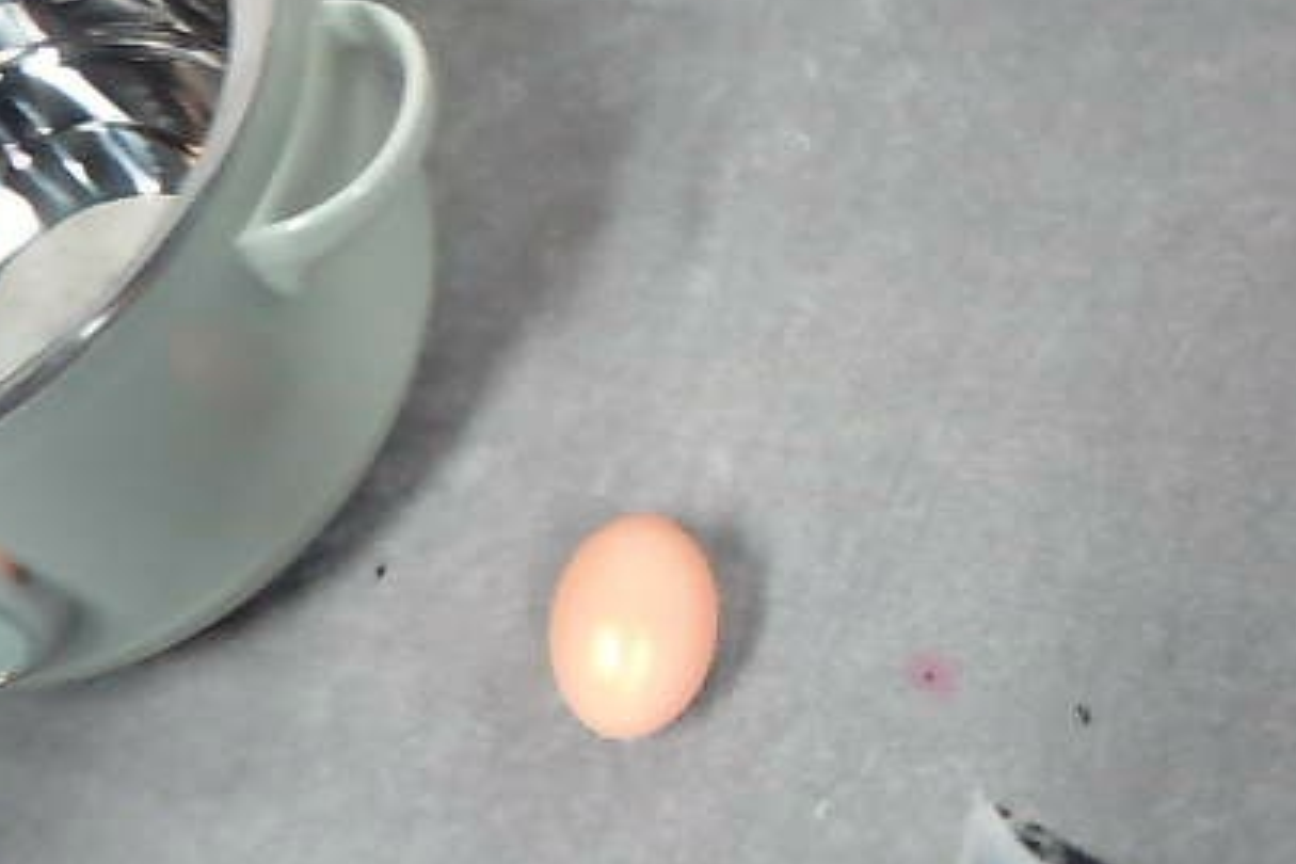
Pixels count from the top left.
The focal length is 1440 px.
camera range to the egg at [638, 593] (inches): 14
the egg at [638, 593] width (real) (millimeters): 43
